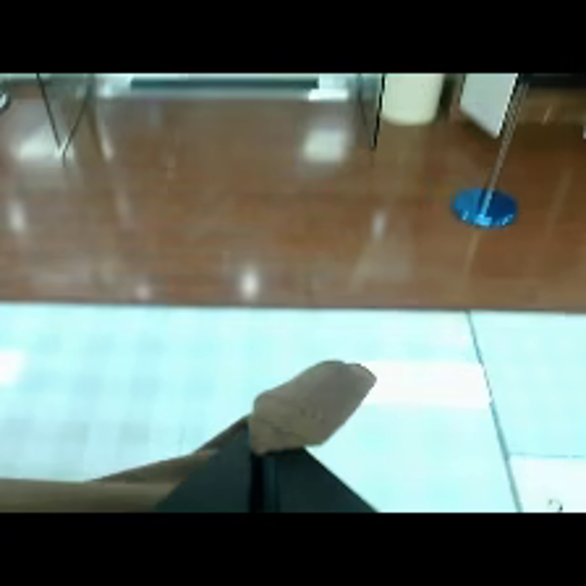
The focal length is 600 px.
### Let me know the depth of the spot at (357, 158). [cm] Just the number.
120.3

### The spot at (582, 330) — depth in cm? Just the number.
89.8

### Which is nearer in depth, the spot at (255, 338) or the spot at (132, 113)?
spot at (255, 338)

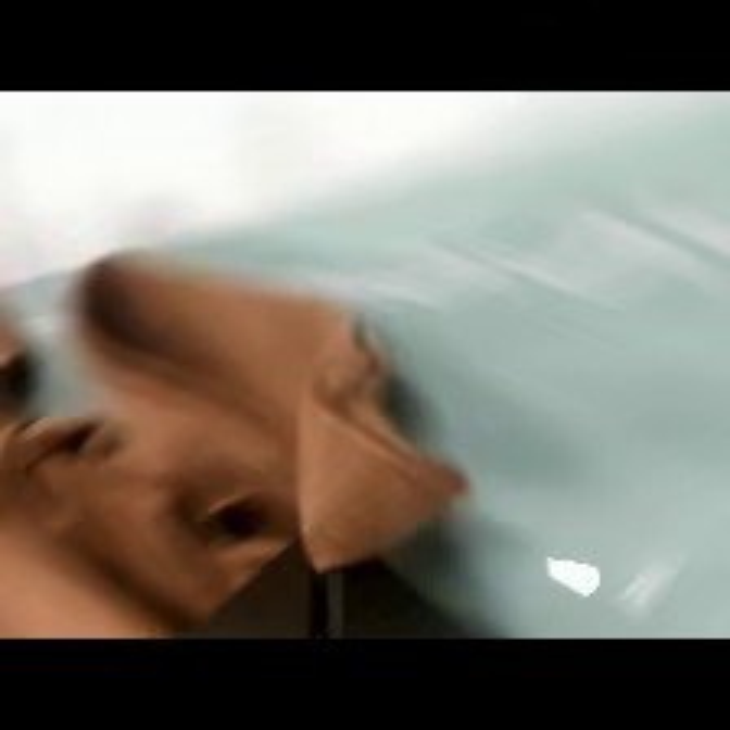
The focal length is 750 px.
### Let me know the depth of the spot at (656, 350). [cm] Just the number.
13.2

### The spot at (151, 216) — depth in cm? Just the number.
23.6

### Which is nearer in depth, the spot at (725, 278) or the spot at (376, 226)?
spot at (725, 278)

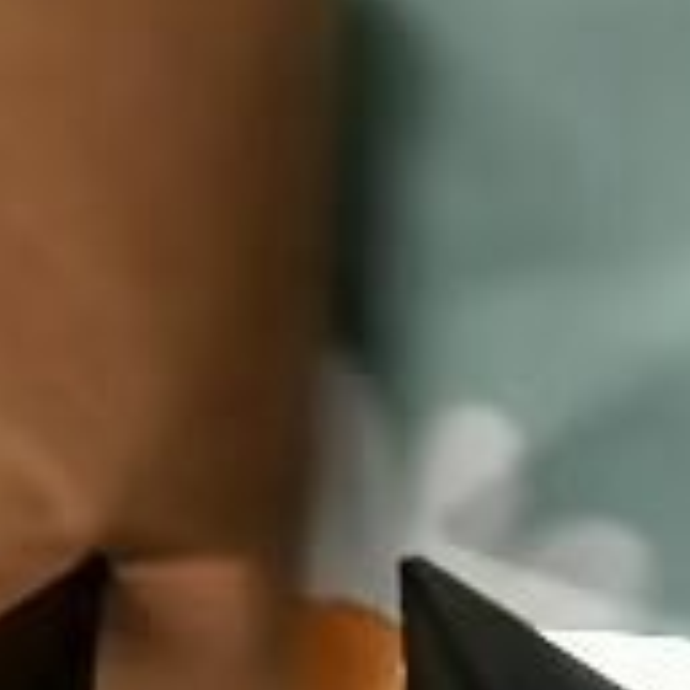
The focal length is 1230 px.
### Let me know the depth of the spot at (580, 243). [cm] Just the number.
14.7

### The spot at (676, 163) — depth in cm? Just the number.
13.6

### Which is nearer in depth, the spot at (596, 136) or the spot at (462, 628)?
spot at (596, 136)

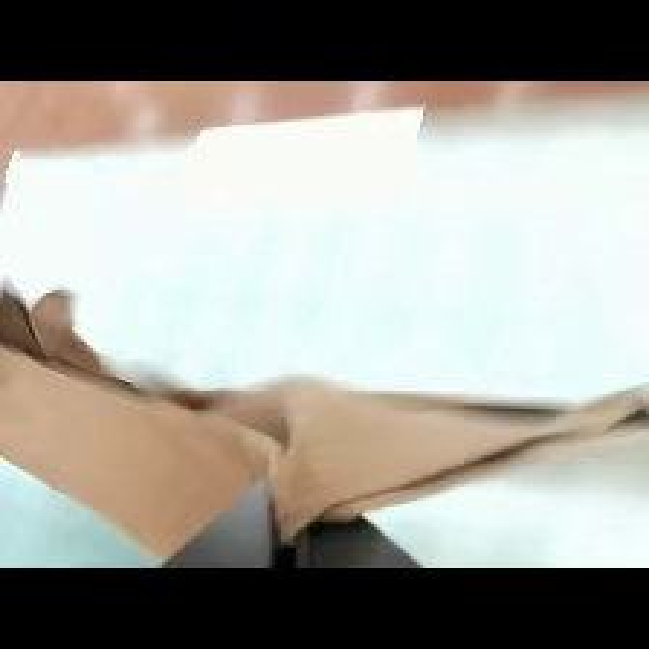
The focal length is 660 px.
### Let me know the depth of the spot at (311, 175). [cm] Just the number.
66.1

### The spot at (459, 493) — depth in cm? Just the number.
51.3

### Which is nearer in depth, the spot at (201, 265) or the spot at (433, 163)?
spot at (433, 163)

